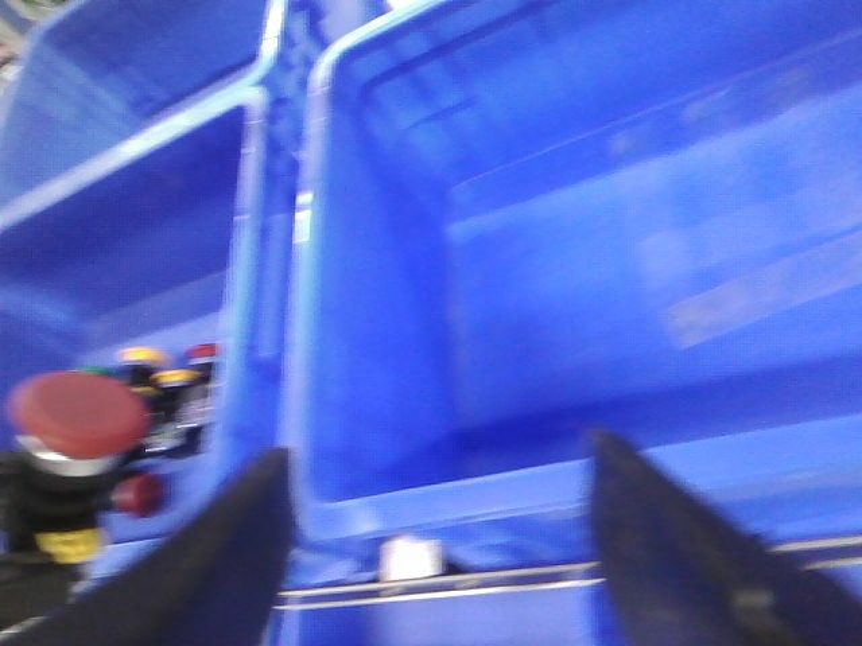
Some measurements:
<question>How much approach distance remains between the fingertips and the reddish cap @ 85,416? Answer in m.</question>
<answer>0.084 m.</answer>
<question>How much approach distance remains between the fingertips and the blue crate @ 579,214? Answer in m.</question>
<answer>0.368 m.</answer>
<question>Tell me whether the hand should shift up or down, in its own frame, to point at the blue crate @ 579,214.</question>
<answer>Down.</answer>
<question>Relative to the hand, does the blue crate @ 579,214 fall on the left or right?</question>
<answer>Right.</answer>
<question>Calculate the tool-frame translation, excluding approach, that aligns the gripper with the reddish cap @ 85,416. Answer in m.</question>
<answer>0.108 m left and 0.033 m down.</answer>
